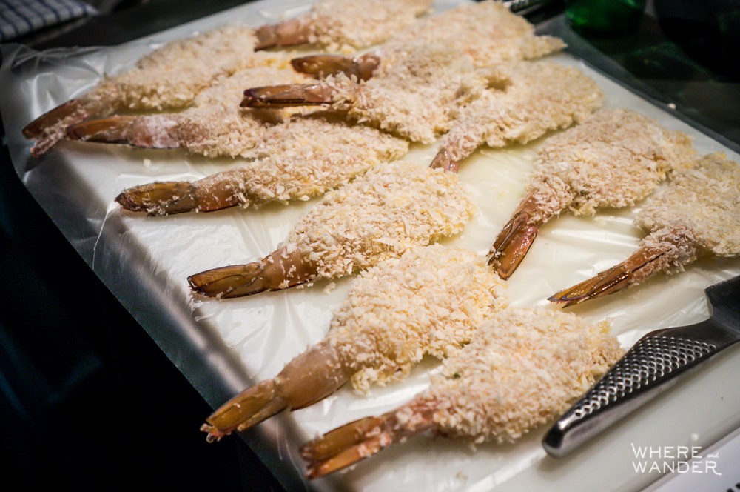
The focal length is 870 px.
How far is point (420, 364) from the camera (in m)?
0.419
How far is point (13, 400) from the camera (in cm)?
51.1
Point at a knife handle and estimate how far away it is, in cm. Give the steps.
Pixel: (634, 382)
Opposite edges: (544, 446), (714, 324)
Size in the image = √((714 - 544)² + (446 - 324)²) = 209 px
Actual size ≈ 9.4 cm
Depth = focal length · actual size / size in the image = 870 · 9.4 / 209 = 39.1 cm
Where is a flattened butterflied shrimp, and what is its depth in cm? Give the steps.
Pixel: (485, 387)
Opposite edges: (308, 465), (607, 334)
Size in the image = √((607 - 308)² + (465 - 334)²) = 326 px
Actual size ≈ 14.6 cm
Depth = focal length · actual size / size in the image = 870 · 14.6 / 326 = 39.0 cm
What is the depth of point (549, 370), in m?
0.392
